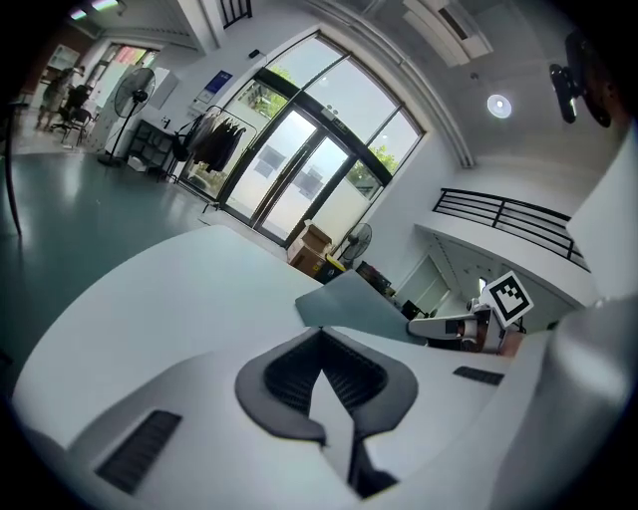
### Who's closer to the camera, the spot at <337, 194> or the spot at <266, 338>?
spot at <266, 338>

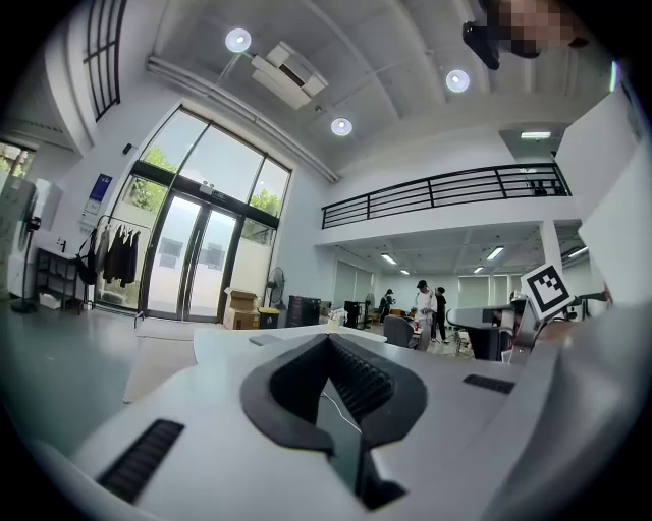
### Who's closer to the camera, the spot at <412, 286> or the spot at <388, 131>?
spot at <388, 131>

